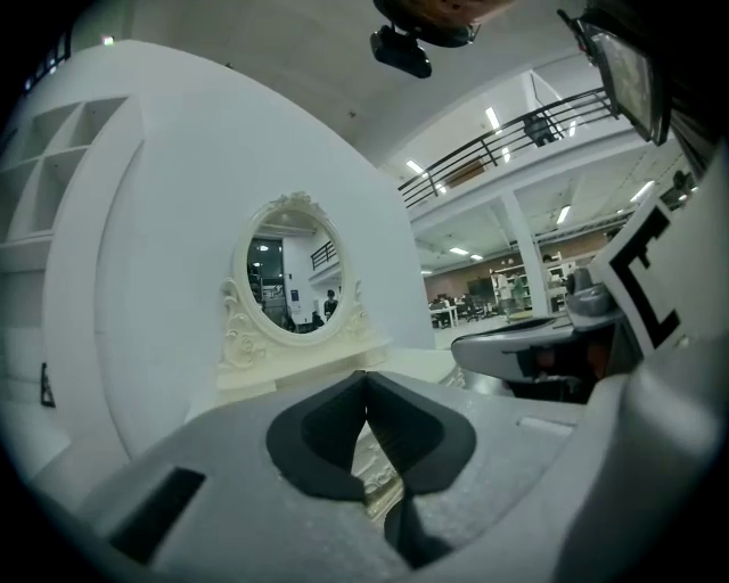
Prompt: which one closer to camera, the spot at pixel (403,227) or the spot at pixel (301,351)?
Response: Should be the spot at pixel (301,351).

Prompt: Find the distance between the spot at pixel (422,166) and the camera.
Response: Approximately 435 cm.

Prompt: The spot at pixel (371,144) is how far from the camera?
Response: Maybe 388 cm.

Prompt: I want to know how far the spot at pixel (350,210) is from the camera.
Response: About 100 cm from the camera.

Prompt: Guess how far the spot at pixel (230,333) is from the lens.
Response: 49 cm from the camera.

